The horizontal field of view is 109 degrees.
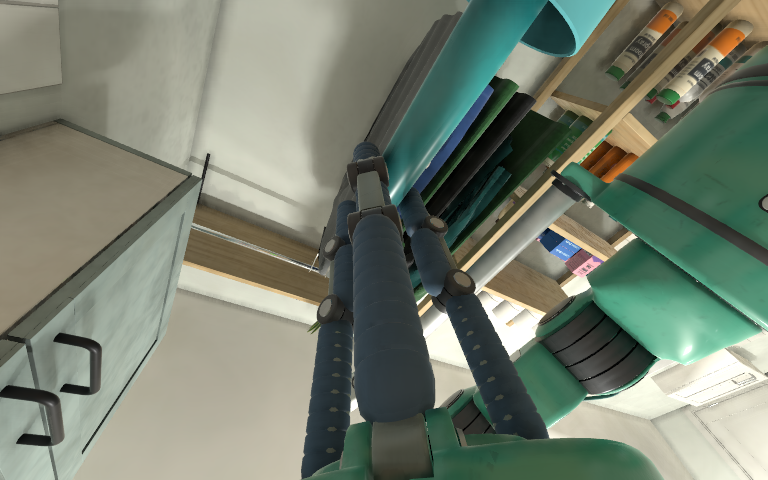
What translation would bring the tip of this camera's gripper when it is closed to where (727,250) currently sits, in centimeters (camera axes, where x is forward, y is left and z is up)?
(12.3, -37.1, -3.7)

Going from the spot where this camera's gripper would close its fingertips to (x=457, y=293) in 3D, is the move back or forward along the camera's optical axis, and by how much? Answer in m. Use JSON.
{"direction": "back", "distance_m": 0.051}

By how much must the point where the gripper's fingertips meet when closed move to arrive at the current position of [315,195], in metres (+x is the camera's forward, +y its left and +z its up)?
(1.014, 0.288, 0.164)

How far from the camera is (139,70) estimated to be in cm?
59.9

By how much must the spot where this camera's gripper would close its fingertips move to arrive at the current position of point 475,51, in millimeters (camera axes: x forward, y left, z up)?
(-51, -45, 57)

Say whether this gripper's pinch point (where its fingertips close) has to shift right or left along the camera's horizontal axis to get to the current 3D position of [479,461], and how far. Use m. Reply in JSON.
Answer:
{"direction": "right", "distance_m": 0.018}

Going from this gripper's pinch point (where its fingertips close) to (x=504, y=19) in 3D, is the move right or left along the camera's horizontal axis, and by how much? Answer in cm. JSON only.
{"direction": "right", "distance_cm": 5.5}

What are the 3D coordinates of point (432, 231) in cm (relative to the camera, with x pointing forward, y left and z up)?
(15.3, -2.7, 0.5)

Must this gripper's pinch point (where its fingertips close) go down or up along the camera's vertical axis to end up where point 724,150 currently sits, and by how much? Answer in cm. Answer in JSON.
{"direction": "up", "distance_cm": 7.5}

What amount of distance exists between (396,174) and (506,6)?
0.085 m

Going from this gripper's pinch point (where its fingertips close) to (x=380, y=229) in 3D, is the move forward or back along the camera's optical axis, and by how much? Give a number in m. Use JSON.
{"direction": "back", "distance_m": 0.090}

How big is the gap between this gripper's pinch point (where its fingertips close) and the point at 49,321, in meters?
0.358

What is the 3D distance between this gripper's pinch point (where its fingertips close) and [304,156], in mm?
1006

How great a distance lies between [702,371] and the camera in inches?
87.60

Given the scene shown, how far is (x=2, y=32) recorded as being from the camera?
1.103 feet

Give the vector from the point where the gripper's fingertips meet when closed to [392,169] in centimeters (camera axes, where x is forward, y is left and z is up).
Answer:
(-1.7, -1.0, 1.4)

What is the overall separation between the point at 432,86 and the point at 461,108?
1.8 cm

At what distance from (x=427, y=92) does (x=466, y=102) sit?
0.065 ft

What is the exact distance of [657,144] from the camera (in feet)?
1.346

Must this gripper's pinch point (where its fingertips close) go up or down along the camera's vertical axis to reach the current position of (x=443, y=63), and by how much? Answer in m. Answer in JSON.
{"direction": "up", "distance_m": 0.057}
